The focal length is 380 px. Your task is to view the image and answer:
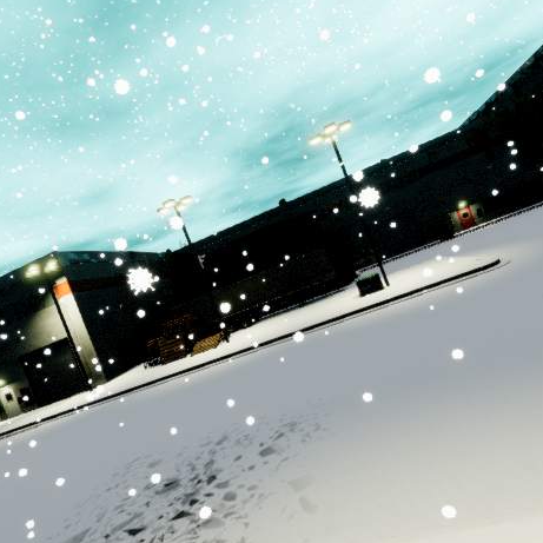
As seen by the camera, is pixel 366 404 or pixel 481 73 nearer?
pixel 366 404

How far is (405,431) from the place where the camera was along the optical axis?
648 centimetres

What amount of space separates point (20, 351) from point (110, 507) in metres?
27.7

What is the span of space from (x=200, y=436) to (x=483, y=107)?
2634 inches

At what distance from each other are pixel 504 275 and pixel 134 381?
20.7 m

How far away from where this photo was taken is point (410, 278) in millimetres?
22712

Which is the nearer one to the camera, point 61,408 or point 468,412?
point 468,412

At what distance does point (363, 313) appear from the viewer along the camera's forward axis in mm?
18398

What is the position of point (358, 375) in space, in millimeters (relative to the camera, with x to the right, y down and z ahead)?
(2313, 2831, 10159)

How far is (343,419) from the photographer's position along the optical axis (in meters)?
7.78

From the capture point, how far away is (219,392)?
13.7m

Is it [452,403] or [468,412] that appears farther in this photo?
[452,403]

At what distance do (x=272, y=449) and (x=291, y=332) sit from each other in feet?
38.9

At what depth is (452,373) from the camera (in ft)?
26.7

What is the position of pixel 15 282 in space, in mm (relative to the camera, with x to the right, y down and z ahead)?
(-20359, 932, 28744)

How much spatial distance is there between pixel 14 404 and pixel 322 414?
1260 inches

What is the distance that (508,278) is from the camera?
1491 cm

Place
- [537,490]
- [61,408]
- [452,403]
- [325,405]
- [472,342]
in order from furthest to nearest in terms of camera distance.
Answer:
[61,408]
[472,342]
[325,405]
[452,403]
[537,490]

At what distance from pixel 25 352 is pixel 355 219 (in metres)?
36.8

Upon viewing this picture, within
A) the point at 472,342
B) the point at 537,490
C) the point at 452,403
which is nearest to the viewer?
the point at 537,490

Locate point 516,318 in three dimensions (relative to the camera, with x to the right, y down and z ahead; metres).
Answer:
(6.33, 1.28, 10.15)

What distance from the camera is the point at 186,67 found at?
11149 millimetres

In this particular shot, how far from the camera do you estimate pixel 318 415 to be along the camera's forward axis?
27.8 ft
